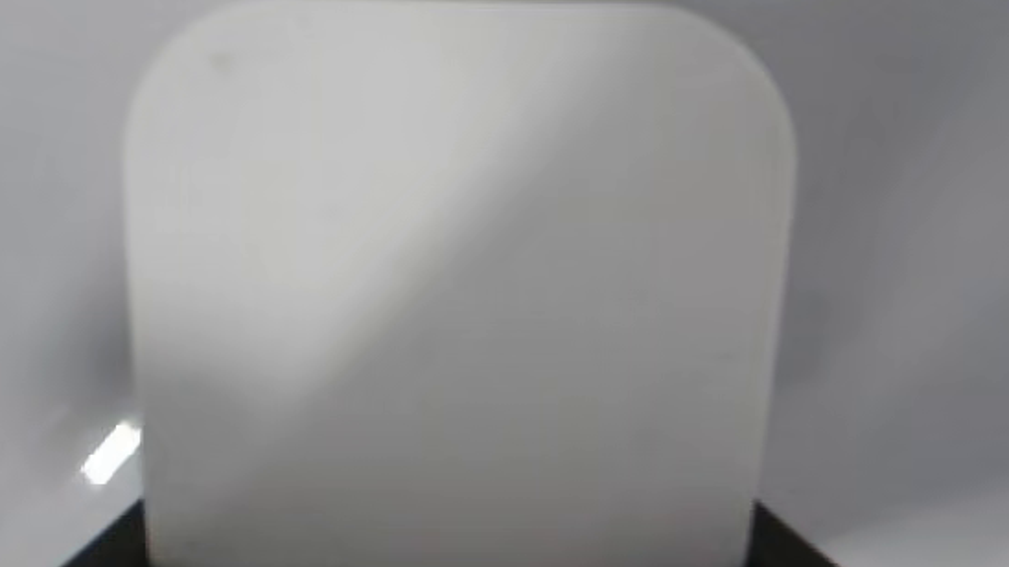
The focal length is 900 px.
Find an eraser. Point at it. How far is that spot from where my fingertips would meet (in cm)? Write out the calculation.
Where the fingertips would meet: pixel (435, 522), depth ≈ 12.1 cm
Eraser: pixel (459, 295), depth ≈ 8.4 cm
Ahead = object depth − fingertip depth = 8.4 − 12.1 = -3.7 cm
Right of the fingertips ≈ 0.3 cm
Down from the fingertips ≈ -2.9 cm
Straight-line distance = √(ahead² + right² + down²) = √((-3.7)² + 0.3² + (-2.9)²) = 4.7 cm
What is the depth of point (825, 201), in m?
0.117
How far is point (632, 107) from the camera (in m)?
0.080
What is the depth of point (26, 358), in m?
0.139
